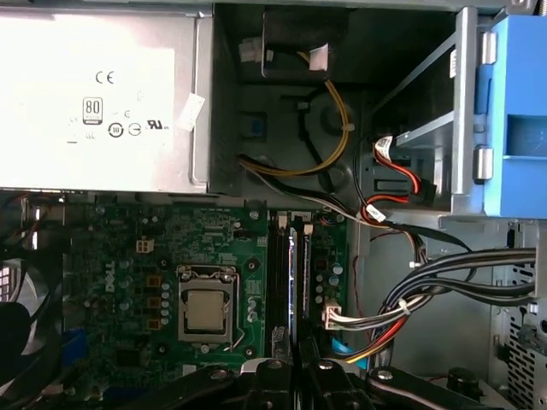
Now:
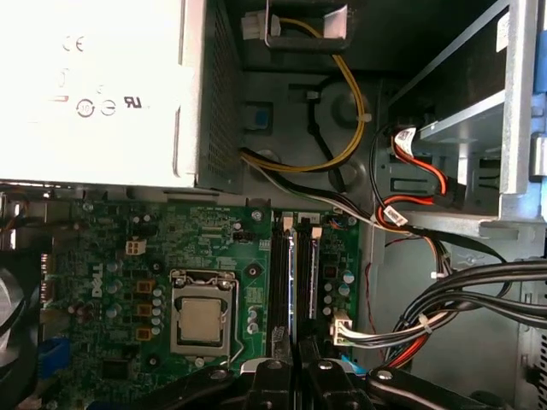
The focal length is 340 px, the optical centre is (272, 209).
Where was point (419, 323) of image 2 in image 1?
[399, 306]
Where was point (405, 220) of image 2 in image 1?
[384, 217]
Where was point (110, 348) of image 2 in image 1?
[123, 338]
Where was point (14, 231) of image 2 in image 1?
[35, 233]
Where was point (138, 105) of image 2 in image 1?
[159, 127]
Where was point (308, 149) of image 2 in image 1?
[300, 154]
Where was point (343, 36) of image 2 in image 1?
[324, 68]
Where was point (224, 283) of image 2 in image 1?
[226, 276]
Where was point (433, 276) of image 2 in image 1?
[411, 265]
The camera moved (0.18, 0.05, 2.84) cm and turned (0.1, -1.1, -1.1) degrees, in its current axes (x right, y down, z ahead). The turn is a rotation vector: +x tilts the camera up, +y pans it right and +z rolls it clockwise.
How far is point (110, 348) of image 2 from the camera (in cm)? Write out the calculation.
Match in image 1: (123, 338)
Lens distortion: small
With the camera's turn undone = (123, 338) rotated by (-0.1, 1.1, 1.1) degrees = (128, 335)
Parallax in x = 128 - 110 = 18 px
Pixels from centre = 128 - 272 = -144 px
Depth = (focal length × move right - pixels from centre × move ahead) / parallax = (340 × 0.18 - (-144) × 2.84) / 18 = (61.2 - (-408.96)) / 18 = 470.16 / 18 = 26.1 cm
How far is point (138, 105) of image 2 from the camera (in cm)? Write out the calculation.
Match in image 1: (159, 127)
Lens distortion: small
With the camera's turn undone = (159, 127) rotated by (-0.1, 1.1, 1.1) degrees = (168, 126)
Parallax in x = 168 - 138 = 30 px
Pixels from centre = 168 - 272 = -104 px
Depth = (focal length × move right - pixels from centre × move ahead) / parallax = (340 × 0.18 - (-104) × 2.84) / 30 = (61.2 - (-295.36)) / 30 = 356.56 / 30 = 11.9 cm
